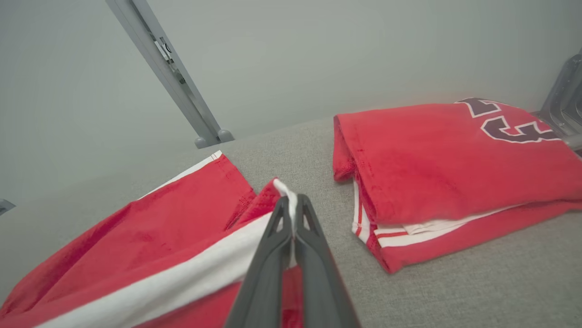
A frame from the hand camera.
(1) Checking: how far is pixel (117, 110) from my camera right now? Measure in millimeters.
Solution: approx. 587 mm
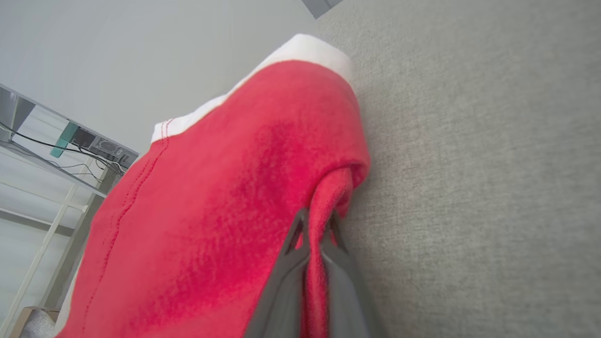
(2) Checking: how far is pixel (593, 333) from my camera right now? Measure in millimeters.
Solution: approx. 54 mm
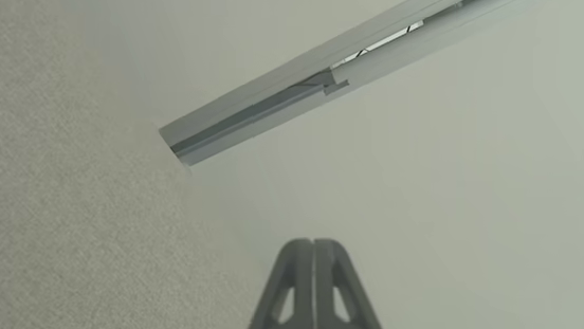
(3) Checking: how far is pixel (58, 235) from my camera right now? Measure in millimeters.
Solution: approx. 239 mm
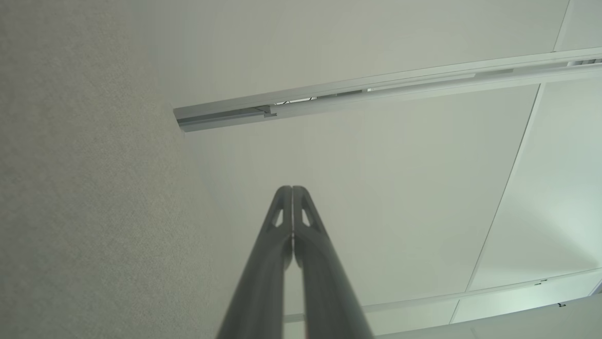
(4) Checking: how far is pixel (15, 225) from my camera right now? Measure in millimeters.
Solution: approx. 124 mm
